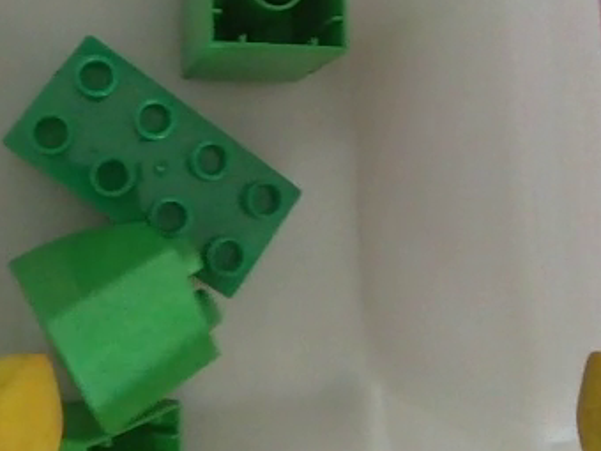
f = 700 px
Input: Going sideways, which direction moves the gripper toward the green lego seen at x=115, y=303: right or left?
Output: left
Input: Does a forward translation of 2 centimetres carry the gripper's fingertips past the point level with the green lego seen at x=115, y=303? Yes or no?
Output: no
